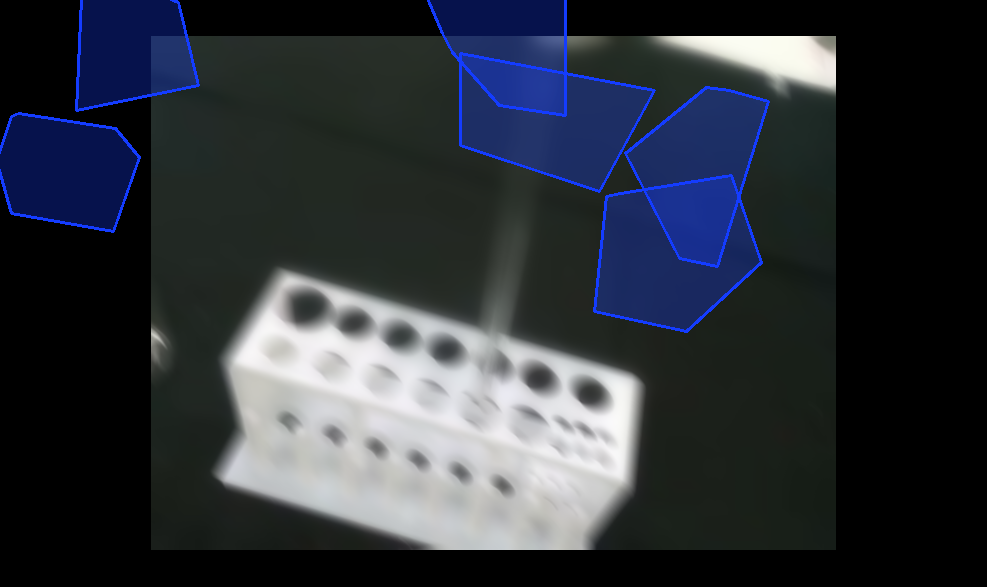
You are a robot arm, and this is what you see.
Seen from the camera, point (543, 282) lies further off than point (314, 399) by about 4.4 inches.
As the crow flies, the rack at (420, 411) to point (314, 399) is 4.6 inches.
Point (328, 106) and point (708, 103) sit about 17.1 inches from each other.
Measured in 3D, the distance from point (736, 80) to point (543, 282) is 17.8 inches.
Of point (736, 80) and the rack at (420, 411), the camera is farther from point (736, 80).
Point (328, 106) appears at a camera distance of 25.4 inches.
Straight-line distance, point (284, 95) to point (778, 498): 21.9 inches.
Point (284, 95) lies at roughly 25.3 inches from the camera.
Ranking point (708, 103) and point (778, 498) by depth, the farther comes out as point (708, 103).
